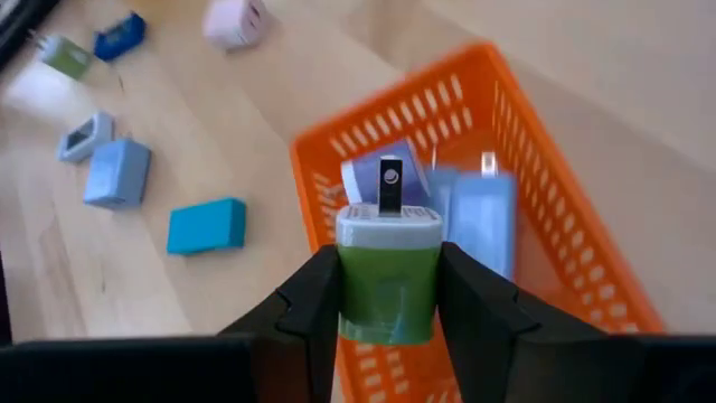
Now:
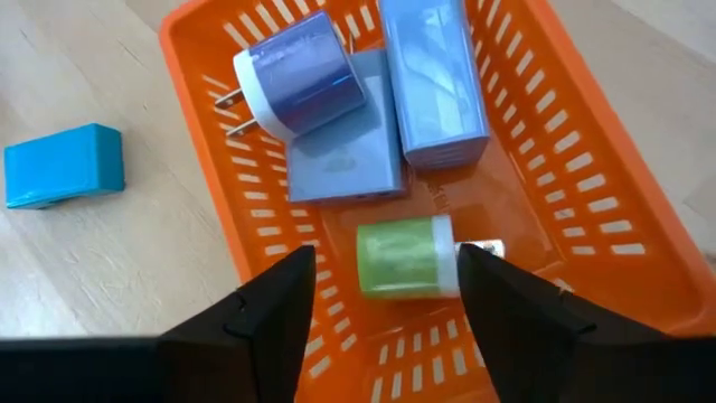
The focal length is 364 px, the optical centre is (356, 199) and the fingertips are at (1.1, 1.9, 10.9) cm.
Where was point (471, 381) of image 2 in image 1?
out of view
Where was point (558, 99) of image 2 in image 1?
[575, 221]
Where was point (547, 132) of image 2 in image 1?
[573, 247]
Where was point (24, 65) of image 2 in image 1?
[190, 153]
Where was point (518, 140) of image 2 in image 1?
[556, 247]
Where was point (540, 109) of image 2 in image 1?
[567, 226]
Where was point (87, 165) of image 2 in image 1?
[223, 228]
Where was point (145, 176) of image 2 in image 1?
[259, 238]
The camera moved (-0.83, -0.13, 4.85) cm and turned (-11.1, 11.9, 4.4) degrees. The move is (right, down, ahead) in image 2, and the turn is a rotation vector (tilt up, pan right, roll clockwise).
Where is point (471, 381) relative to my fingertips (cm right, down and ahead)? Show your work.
Match in image 1: out of view, so can't triangulate
Depth by eye ≈ 10.4 cm
Right of the camera = (x − centre x) × depth / focal length = (471 − 356) × 10.4 / 364 = 3.3 cm
Down from the camera = (y − centre y) × depth / focal length = (381 − 199) × 10.4 / 364 = 5.2 cm
From the fingertips = (right, down, depth) − fingertips = (3.3, 5.2, 10.4) − (1.1, 1.9, 10.9) = (2.2, 3.3, -0.5) cm
Would closing now pinch that exact spot? no
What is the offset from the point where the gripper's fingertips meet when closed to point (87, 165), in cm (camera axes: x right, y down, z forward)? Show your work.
Match in image 1: (223, 228)
Lens distortion: small
With the camera's turn undone = (223, 228) rotated by (11.1, -11.9, -4.4) degrees = (129, 171)
Parallax in x = 129 − 87 = 42 px
Pixels from centre = 129 − 356 = -227 px
Depth = (focal length × move right − pixels from centre × move ahead) / parallax = (364 × (-0.83) − (-227) × 4.85) / 42 = (-302.12 − (-1100.95)) / 42 = 798.83 / 42 = 19.0 cm
Right of the camera ≈ -14.2 cm
Down from the camera ≈ -1.8 cm
From the fingertips = (right, down, depth) − fingertips = (-14.2, -1.8, 19.0) − (1.1, 1.9, 10.9) = (-15.3, -3.7, 8.1) cm
Would closing now pinch that exact spot? no
